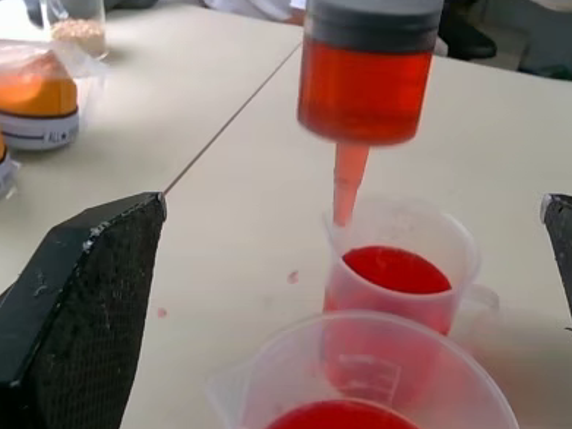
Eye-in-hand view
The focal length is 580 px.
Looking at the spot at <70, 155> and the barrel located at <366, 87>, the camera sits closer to the barrel located at <366, 87>.
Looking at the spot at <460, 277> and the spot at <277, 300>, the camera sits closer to the spot at <460, 277>.
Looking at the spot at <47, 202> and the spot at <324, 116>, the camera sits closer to the spot at <324, 116>.
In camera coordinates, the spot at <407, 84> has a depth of 17 centimetres.
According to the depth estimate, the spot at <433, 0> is 16 centimetres from the camera.
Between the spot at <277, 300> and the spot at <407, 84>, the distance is 21 centimetres.
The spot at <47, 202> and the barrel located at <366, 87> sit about 32 centimetres from each other.
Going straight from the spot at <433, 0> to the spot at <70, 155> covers 37 centimetres.
